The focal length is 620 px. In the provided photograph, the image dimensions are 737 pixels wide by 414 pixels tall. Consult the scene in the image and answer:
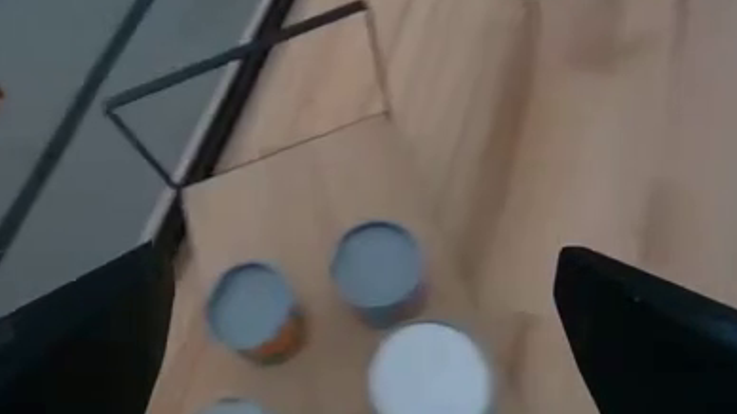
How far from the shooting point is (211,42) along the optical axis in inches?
73.34

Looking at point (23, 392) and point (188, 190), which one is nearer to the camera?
point (23, 392)

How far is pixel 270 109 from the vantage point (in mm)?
625

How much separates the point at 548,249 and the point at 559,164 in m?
0.081

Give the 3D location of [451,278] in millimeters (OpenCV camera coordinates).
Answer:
(61, 53, 472)

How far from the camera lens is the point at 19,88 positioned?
1902 mm

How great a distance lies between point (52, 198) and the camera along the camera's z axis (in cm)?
168.5

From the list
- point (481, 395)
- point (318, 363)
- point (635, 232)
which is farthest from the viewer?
point (635, 232)

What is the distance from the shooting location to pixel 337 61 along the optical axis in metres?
0.639

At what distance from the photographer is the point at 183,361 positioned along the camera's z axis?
0.520 metres

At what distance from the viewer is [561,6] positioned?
2.042 ft

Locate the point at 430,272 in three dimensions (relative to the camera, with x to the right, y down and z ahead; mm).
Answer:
(46, 49, 475)

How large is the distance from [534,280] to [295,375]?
0.203 m

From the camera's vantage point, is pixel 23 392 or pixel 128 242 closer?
pixel 23 392

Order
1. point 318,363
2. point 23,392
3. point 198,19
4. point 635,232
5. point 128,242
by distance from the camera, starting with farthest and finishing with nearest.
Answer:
point 198,19 → point 128,242 → point 635,232 → point 318,363 → point 23,392

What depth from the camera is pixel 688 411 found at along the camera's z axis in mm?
81

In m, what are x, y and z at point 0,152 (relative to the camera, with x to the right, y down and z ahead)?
(-1.125, -0.164, 1.790)

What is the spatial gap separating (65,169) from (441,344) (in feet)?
5.446

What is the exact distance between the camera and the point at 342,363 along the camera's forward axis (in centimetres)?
45.5

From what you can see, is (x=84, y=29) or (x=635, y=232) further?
(x=84, y=29)

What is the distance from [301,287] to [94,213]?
135.0 centimetres

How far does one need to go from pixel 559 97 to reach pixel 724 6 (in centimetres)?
18.3

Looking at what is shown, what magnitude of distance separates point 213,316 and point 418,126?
270mm
